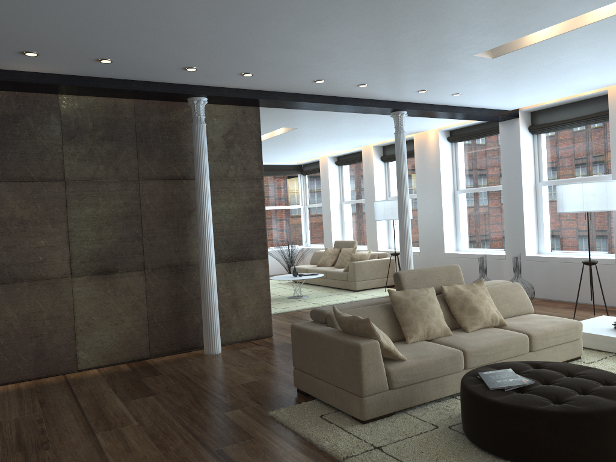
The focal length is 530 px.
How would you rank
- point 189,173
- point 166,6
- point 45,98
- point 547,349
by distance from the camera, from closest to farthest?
point 166,6 < point 547,349 < point 45,98 < point 189,173

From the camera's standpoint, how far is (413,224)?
1133 cm

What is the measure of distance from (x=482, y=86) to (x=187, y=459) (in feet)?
18.0

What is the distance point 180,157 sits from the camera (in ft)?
20.2

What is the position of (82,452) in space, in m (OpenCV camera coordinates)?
(-1.51, 1.48, 3.57)

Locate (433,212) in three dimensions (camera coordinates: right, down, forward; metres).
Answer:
(2.43, -0.37, 10.33)

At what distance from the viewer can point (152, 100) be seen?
19.7 feet

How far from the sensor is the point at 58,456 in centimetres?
352

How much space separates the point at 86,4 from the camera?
3.59 m

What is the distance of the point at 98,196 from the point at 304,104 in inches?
105

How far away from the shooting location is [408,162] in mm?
11411

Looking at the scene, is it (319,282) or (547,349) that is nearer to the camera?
(547,349)

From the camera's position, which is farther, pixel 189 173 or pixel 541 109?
pixel 541 109

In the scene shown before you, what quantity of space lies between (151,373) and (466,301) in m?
3.17

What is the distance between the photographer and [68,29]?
4024mm

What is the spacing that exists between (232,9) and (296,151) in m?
8.18

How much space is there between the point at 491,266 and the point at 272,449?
6.73 meters

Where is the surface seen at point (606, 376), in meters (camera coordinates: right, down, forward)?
(1.90, 0.93, 3.39)

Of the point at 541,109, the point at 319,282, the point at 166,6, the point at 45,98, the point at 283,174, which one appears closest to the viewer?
the point at 166,6

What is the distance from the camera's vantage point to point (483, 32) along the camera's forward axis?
15.2 feet

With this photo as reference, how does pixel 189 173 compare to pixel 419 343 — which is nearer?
pixel 419 343

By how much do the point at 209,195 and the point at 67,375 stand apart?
239 cm

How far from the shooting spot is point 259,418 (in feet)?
13.1
